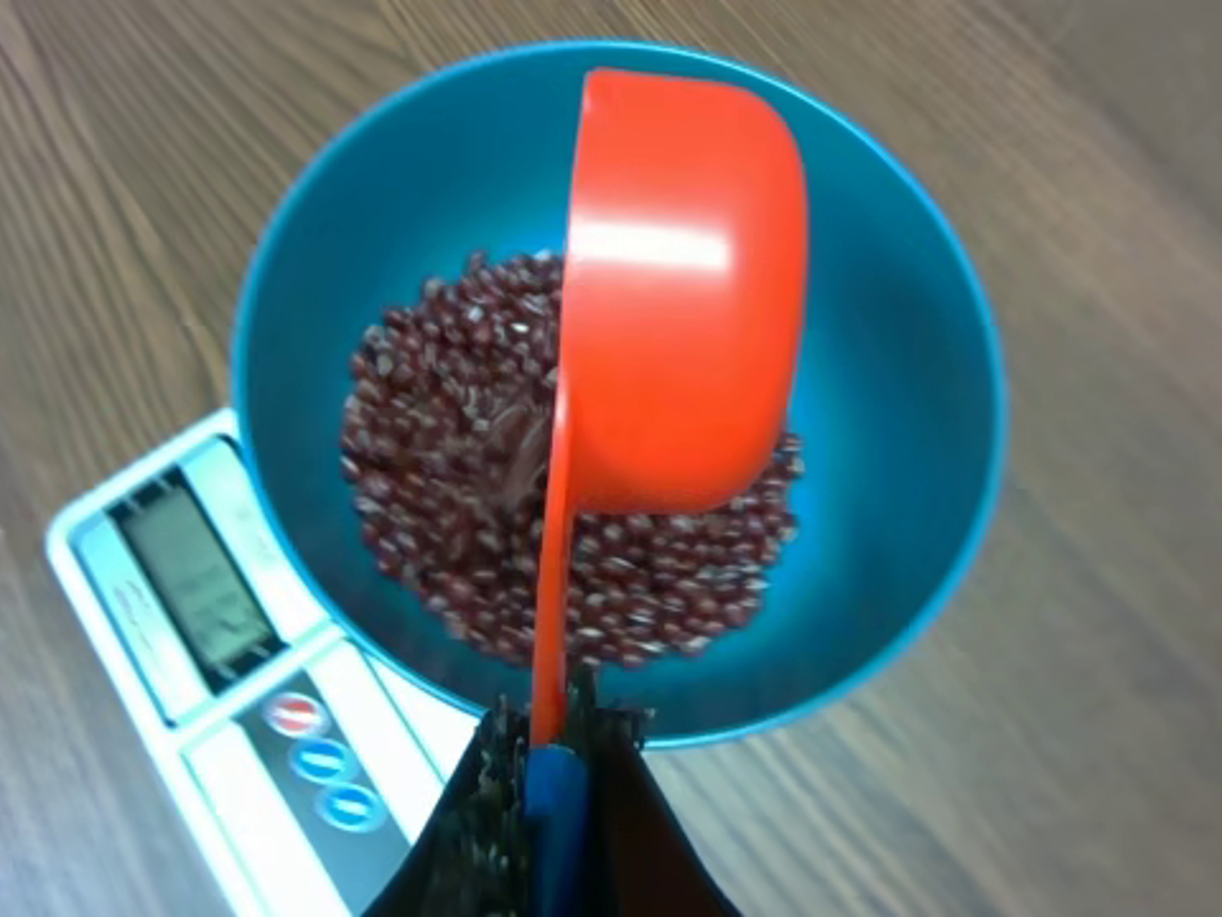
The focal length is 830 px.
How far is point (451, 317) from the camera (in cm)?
23.4
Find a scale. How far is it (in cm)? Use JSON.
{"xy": [304, 747], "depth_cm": 22.4}
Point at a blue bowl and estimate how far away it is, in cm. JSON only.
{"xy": [439, 179], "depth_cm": 21.7}
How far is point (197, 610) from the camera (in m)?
0.234
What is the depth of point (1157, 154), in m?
0.349
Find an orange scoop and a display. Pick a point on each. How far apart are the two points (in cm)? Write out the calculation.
Orange scoop: pixel (688, 220), depth ~ 9.2 cm
Display: pixel (217, 615), depth ~ 23.3 cm
Gap across the image ~ 13.5 cm
Depth gap = 23.3 - 9.2 = 14.1 cm
Total distance = sqrt(gap across the image**2 + depth gap**2) = sqrt(13.5**2 + 14.1**2) = 19.5 cm
